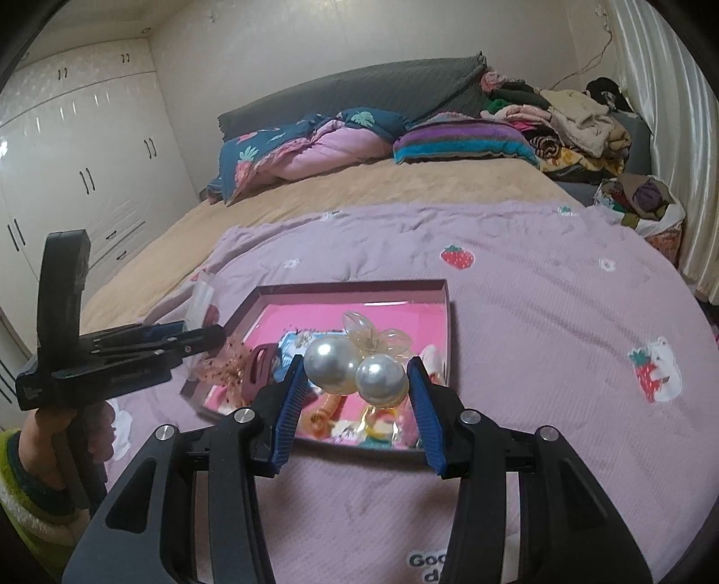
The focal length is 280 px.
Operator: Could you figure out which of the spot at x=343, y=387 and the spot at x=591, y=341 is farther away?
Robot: spot at x=591, y=341
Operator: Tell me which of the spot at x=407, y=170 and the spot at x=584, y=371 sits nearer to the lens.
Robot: spot at x=584, y=371
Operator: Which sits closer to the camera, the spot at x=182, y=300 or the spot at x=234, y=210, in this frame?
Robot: spot at x=182, y=300
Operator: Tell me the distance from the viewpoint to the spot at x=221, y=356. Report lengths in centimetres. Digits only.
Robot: 31.2
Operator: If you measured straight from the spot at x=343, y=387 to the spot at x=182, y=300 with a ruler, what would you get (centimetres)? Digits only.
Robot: 56.0
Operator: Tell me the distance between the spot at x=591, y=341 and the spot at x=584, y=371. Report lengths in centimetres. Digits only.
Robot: 4.8
